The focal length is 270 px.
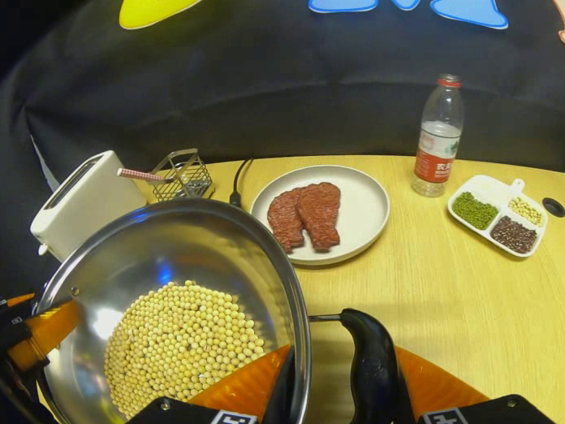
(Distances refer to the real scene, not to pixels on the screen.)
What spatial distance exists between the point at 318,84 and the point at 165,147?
0.386 metres

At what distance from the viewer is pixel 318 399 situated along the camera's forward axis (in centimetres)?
19.3

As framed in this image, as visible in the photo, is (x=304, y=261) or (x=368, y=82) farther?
(x=368, y=82)

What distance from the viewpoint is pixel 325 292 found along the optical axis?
29.8cm

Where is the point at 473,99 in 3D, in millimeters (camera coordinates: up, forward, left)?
(260, 349, -337)

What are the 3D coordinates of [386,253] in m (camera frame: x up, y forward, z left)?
(-0.061, 0.322, -0.137)

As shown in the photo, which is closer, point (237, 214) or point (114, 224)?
point (237, 214)

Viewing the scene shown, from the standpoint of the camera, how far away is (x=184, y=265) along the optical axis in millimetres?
226

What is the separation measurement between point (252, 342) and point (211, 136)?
1.646 ft

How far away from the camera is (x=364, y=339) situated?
10.4 centimetres

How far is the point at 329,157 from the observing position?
0.544 metres

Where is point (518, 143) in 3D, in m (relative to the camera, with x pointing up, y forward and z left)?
(0.193, 0.366, -0.483)

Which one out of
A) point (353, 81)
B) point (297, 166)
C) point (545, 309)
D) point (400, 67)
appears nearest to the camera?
point (545, 309)

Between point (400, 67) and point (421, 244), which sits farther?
point (400, 67)

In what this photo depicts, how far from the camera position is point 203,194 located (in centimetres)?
48.7

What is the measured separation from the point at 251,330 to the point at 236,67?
1.586ft

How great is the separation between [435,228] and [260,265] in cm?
28.5

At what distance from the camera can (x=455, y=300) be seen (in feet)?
0.776

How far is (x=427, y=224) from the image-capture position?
34.1cm

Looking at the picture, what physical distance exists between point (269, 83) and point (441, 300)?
1.615ft

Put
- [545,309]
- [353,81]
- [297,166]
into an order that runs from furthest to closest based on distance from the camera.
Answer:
[297,166]
[353,81]
[545,309]

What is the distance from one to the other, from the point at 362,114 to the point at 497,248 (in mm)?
363

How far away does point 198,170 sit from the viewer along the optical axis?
52.4 centimetres
